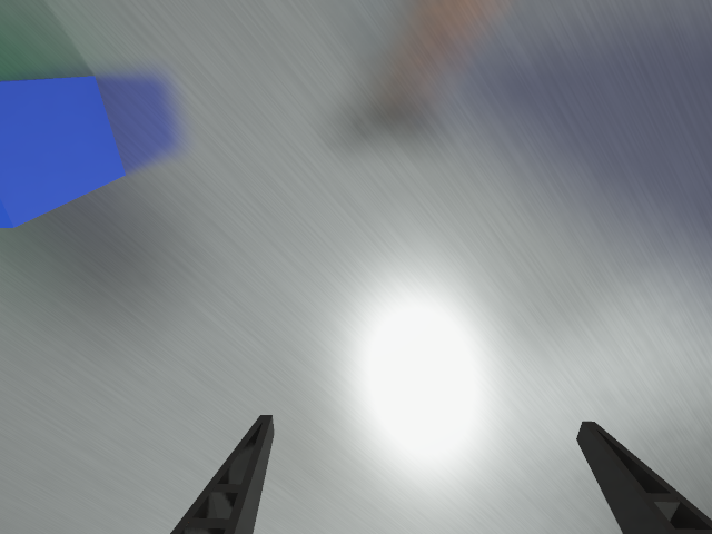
**Question:** which one closer to camera, the spot at (237, 385) or the spot at (549, 253)?
**Answer:** The spot at (549, 253)

**Question:** which one closer to camera, the spot at (72, 284) or the spot at (172, 114)?
**Answer:** The spot at (172, 114)

**Question:** which one closer to camera, the spot at (485, 87) or the spot at (668, 273)?
**Answer:** The spot at (485, 87)

**Question:** Give the depth of the spot at (142, 69) relative to the camera.
**Answer:** Roughly 233 millimetres

**Question:** So how far is the spot at (485, 87) from the spot at (549, 253)?
**Answer:** Roughly 120 millimetres

**Question:** how far the spot at (72, 284) from the spot at (237, 385)
**Answer:** Roughly 149 millimetres

